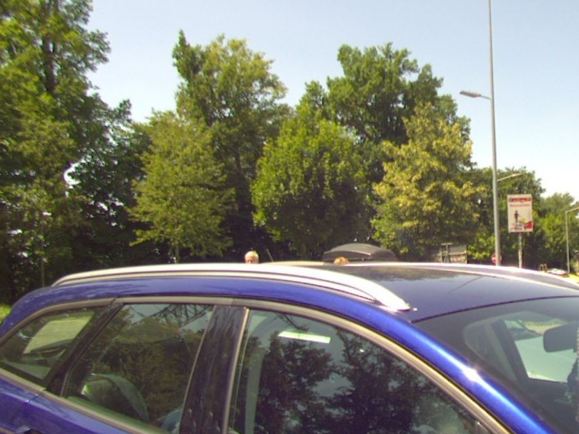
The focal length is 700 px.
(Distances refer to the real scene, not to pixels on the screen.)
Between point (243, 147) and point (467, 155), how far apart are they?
31.9m

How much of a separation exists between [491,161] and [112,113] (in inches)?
1068

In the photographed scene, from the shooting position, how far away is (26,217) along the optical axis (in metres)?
32.2

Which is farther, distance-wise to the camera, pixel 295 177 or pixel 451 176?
pixel 295 177

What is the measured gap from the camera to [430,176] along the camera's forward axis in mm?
23612

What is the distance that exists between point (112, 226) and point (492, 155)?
23.4 meters

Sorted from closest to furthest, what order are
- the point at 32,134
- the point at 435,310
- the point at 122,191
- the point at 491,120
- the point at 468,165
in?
the point at 435,310, the point at 468,165, the point at 491,120, the point at 32,134, the point at 122,191

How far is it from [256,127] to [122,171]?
13581mm

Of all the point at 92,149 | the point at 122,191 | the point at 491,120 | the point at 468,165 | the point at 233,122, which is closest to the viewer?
the point at 468,165

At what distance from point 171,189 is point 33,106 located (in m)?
6.99

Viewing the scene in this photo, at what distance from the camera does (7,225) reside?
99.1 ft

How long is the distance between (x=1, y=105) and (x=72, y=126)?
6756 millimetres

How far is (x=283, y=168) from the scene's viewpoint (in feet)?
117

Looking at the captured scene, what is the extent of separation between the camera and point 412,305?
2.54 metres

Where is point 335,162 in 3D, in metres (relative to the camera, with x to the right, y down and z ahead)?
(2.45, -2.69, 35.82)

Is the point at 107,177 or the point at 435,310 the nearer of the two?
the point at 435,310

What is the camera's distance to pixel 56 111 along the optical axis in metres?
37.3

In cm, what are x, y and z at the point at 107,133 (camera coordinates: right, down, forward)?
(-1056, -475, 4395)

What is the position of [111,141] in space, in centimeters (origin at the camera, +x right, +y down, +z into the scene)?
(-978, -412, 4159)

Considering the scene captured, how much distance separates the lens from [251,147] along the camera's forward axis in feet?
169

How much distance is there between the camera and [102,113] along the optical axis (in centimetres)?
4560

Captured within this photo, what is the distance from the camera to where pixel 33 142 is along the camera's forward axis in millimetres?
30162

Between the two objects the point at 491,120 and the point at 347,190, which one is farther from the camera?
the point at 347,190
